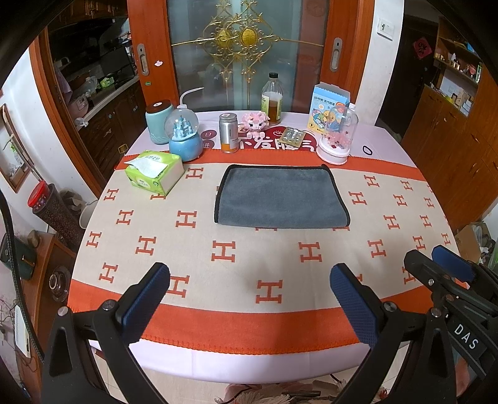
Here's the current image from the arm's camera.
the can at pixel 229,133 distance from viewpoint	50.0cm.
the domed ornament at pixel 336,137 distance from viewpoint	47.8cm.
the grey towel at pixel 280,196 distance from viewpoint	43.8cm.
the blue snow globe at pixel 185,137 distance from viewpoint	48.2cm.
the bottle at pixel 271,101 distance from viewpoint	57.7cm.
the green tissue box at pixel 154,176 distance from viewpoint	40.8cm.
